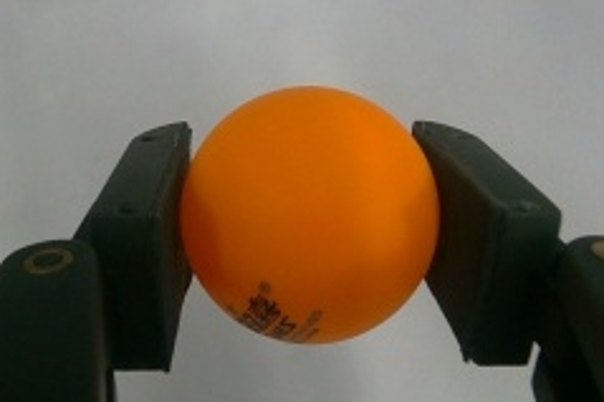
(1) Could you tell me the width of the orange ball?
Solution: Approximately 0.041 meters
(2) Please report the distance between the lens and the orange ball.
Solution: Approximately 0.079 meters
